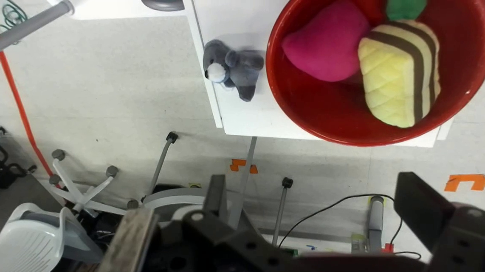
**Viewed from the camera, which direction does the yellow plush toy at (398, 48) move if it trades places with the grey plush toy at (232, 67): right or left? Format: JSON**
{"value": "left"}

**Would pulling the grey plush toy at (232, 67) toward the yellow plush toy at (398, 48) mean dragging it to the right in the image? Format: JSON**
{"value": "yes"}

